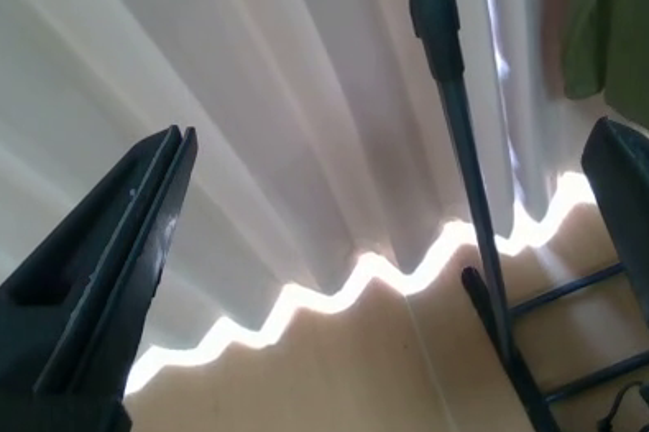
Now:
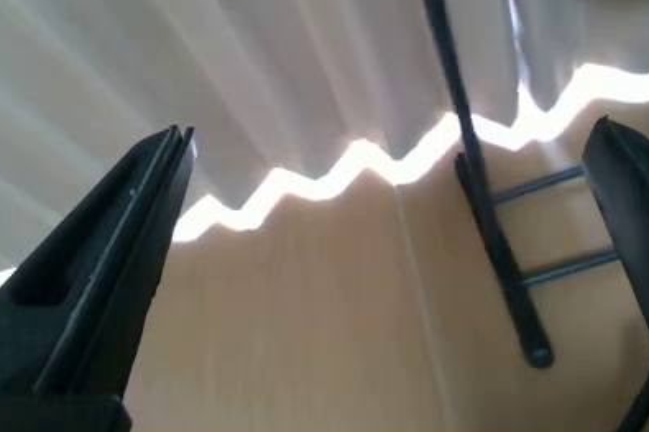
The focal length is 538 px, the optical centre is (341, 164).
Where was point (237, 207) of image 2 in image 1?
[255, 329]
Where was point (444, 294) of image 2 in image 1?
[466, 408]
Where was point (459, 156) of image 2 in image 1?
[468, 269]
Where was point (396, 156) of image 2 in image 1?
[406, 270]
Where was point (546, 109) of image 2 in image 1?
[539, 220]
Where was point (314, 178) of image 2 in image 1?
[328, 294]
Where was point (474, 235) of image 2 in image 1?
[486, 346]
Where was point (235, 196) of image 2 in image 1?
[253, 320]
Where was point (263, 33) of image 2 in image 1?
[290, 191]
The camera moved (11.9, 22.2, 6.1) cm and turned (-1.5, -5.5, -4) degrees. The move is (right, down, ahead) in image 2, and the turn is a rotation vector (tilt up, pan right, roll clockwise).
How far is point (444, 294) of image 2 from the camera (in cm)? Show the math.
Same point in image 1: (466, 408)
Lens distortion: small
Without the rotation = (466, 408) rotated by (1.5, 5.5, 4) degrees = (503, 407)
Parallax in y = 407 - 294 = 113 px
Pixels from centre = 407 - 164 = 243 px
Depth = (focal length * move down - pixels from centre * move ahead) / parallax = (538 * 22.2 - 243 * 6.1) / 113 = (11943.6 - 1482.3) / 113 = 10461.3 / 113 = 92.6 cm
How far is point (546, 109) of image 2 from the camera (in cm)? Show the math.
Same point in image 1: (539, 220)
Lens distortion: small
Without the rotation = (539, 220) rotated by (1.5, 5.5, 4) degrees = (595, 224)
Parallax in y = 224 - 109 = 115 px
Pixels from centre = 224 - 164 = 60 px
Depth = (focal length * move down - pixels from centre * move ahead) / parallax = (538 * 22.2 - 60 * 6.1) / 115 = (11943.6 - 366) / 115 = 11577.6 / 115 = 100.7 cm
